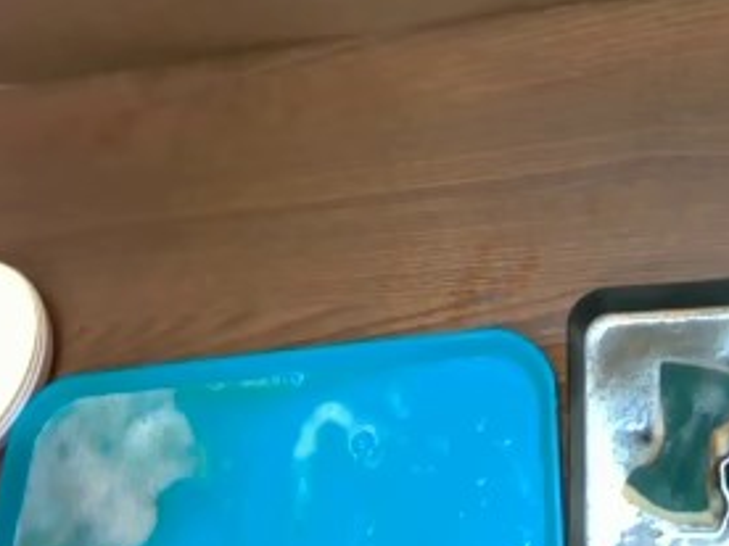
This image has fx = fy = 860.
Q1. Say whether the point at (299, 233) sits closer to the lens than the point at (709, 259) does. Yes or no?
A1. No

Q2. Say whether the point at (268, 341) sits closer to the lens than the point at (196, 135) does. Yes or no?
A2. Yes

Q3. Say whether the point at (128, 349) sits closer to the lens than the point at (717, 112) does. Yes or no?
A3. No

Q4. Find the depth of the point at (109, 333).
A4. About 28.6 inches

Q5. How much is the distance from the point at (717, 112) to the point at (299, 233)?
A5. About 13.1 inches

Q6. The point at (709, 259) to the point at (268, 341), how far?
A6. About 12.8 inches

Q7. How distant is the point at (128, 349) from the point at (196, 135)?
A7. About 7.8 inches

